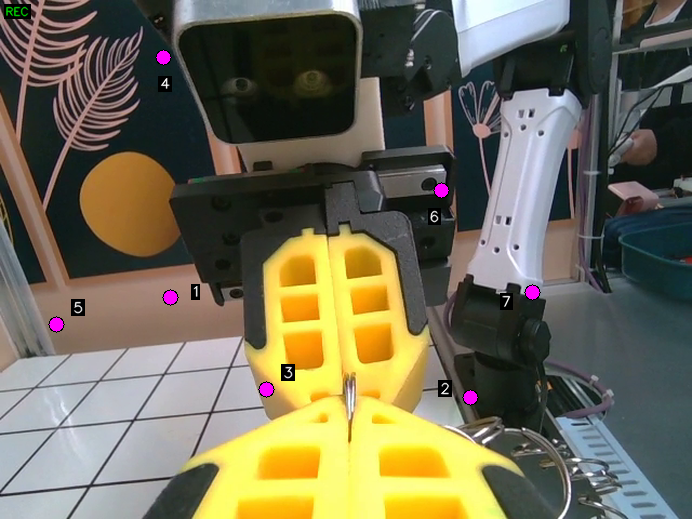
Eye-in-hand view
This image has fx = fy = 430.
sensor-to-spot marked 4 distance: 651 mm
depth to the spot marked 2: 485 mm
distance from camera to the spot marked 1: 776 mm
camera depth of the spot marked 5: 801 mm
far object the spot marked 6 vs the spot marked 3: The spot marked 6
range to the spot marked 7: 400 mm
